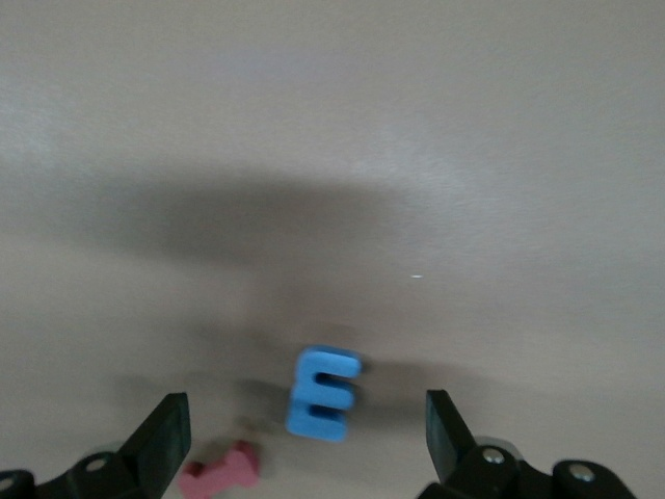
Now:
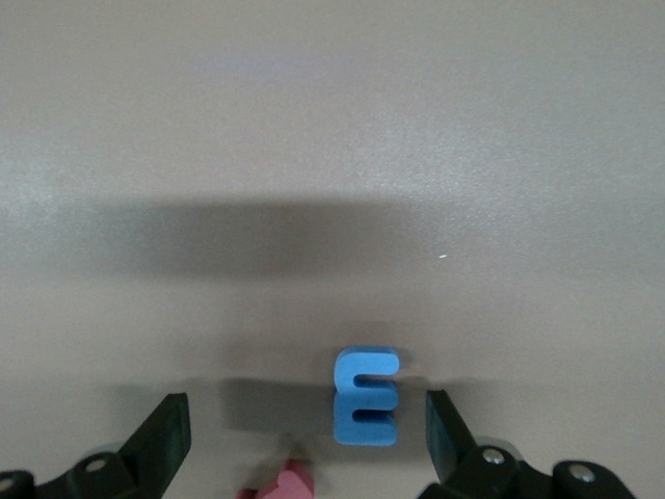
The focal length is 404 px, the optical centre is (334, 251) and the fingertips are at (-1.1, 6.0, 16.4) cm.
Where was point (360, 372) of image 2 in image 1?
[321, 370]
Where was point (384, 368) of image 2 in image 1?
[344, 370]
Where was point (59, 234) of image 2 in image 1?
[51, 189]
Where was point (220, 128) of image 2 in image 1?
[229, 116]
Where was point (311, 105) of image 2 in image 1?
[319, 112]
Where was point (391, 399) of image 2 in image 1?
[345, 400]
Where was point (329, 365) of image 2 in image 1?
[293, 359]
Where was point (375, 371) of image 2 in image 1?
[335, 372]
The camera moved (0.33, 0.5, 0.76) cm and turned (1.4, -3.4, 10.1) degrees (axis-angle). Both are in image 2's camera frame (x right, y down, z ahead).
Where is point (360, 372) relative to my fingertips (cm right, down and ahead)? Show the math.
Same point in image 1: (321, 370)
Lens distortion: small
Without the rotation = (321, 370) rotated by (-1.4, 3.4, -10.1) degrees = (367, 379)
Disparity in x = 367 - 360 = 7 px, too small to triangulate
Depth by eye: about 14.8 cm
Right of the camera = (x - centre x) * depth / focal length = (360 - 334) * 14.8 / 404 = 1.0 cm
Down from the camera = (y - centre y) * depth / focal length = (372 - 251) * 14.8 / 404 = 4.4 cm
From the fingertips = (right, down, depth) - fingertips = (1.0, 4.4, 14.8) - (-1.1, 6.0, 16.4) = (2.1, -1.6, -1.6) cm
Would the fingertips close on that exact spot? maybe
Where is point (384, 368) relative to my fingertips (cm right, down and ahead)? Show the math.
Same point in image 1: (344, 370)
Lens distortion: small
Without the rotation = (344, 370) rotated by (-1.4, 3.4, -10.1) degrees = (390, 376)
Disparity in y = 376 - 368 = 8 px, too small to triangulate
Depth by eye: about 14.7 cm
Right of the camera = (x - centre x) * depth / focal length = (384 - 334) * 14.7 / 404 = 1.8 cm
Down from the camera = (y - centre y) * depth / focal length = (368 - 251) * 14.7 / 404 = 4.3 cm
From the fingertips = (right, down, depth) - fingertips = (1.8, 4.3, 14.7) - (-1.1, 6.0, 16.4) = (2.9, -1.7, -1.7) cm
Would the fingertips close on that exact spot? no
